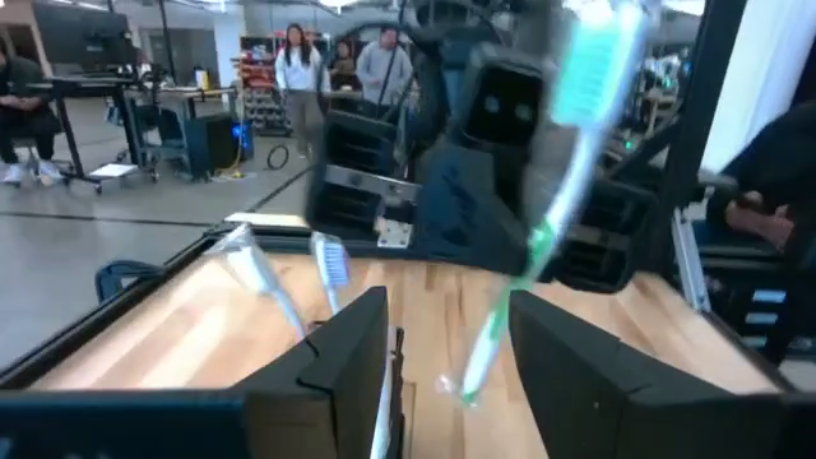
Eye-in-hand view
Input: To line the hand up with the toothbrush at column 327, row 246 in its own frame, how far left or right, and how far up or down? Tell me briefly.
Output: You'd move 0.057 meters left and 0.029 meters down.
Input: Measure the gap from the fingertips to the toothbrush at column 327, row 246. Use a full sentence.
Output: Measured at the fingertips, my distance to the toothbrush at column 327, row 246 is 0.133 meters.
